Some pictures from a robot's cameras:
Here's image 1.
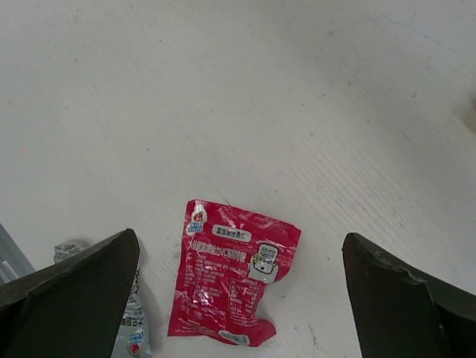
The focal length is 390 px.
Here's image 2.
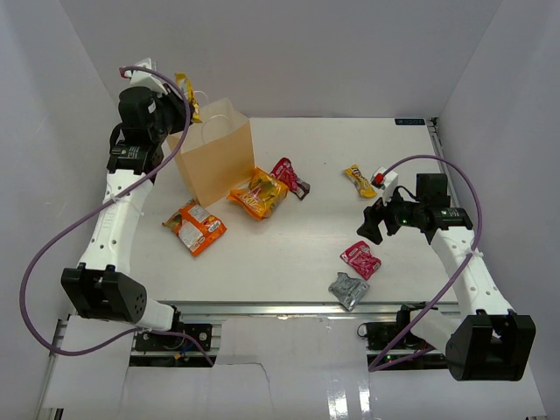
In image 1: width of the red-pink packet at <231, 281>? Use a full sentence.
Edge to edge, the red-pink packet at <231, 281> spans 3.0in.
